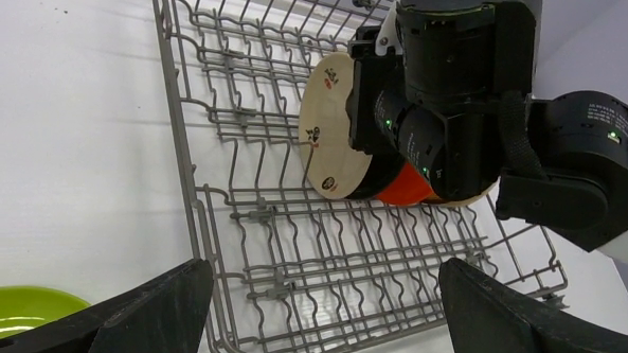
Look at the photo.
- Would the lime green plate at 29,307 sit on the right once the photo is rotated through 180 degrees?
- yes
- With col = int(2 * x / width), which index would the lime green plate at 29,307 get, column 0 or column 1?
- column 0
